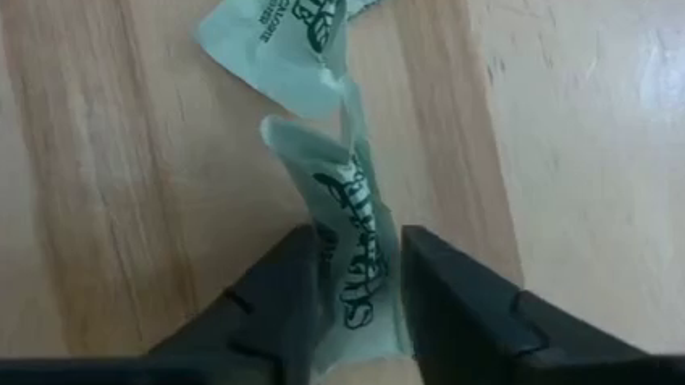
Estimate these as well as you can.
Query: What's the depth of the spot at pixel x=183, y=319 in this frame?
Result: 10.6 centimeters.
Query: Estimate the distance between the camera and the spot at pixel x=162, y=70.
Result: 10.5 centimeters.
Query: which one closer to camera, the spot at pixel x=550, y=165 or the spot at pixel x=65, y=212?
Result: The spot at pixel x=65, y=212.
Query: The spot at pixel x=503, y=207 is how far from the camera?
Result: 12.6 centimeters.
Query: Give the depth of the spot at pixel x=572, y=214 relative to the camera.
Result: 13.1 centimeters.
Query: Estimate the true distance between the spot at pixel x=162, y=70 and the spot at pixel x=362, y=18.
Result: 4.5 centimeters.
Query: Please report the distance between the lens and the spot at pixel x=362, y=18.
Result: 11.8 centimeters.
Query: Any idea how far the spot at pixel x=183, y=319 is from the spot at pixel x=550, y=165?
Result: 9.1 centimeters.
